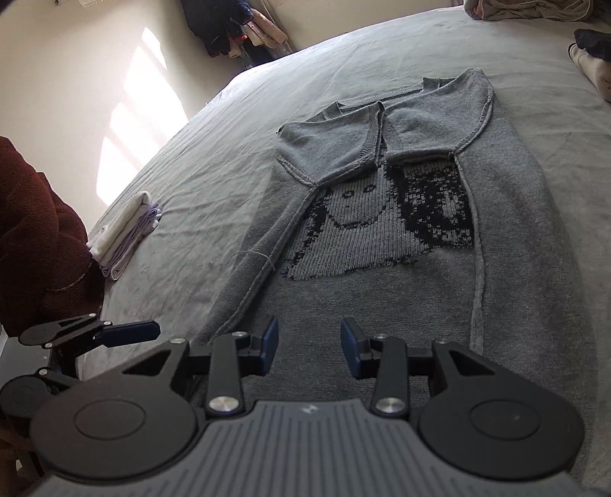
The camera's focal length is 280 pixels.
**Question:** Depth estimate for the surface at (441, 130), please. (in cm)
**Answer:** 25.5 cm

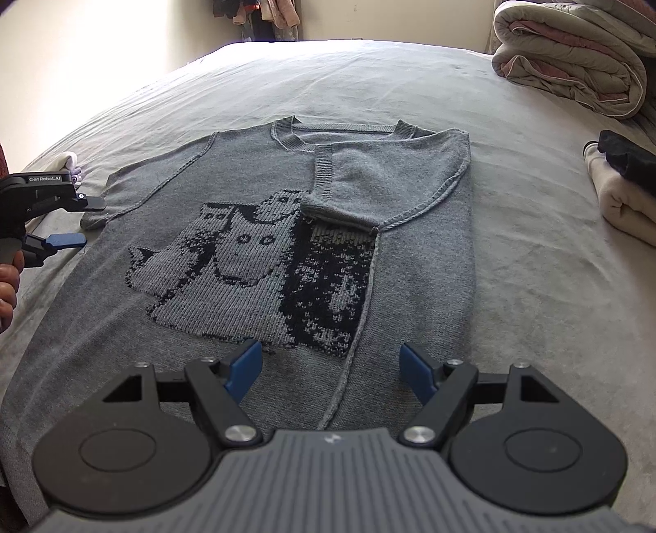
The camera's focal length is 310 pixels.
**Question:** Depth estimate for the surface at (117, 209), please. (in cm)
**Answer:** 31.6 cm

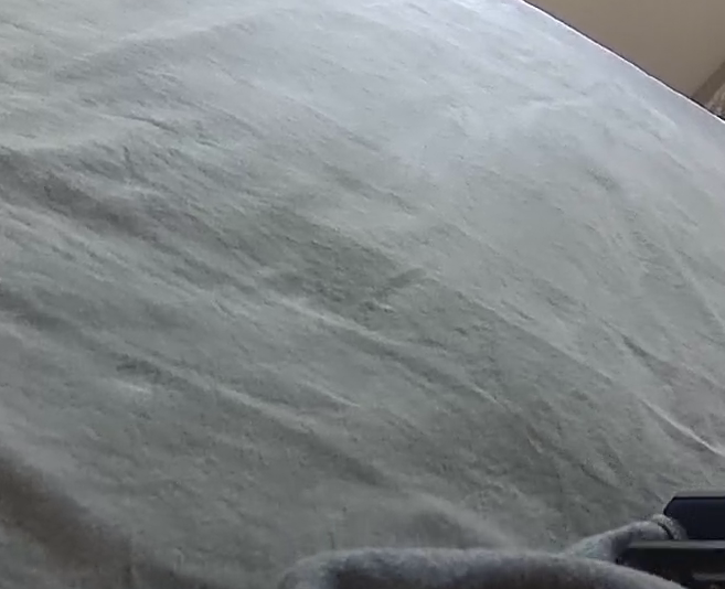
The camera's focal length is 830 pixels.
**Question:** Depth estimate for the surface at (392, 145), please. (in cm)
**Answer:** 43.0 cm

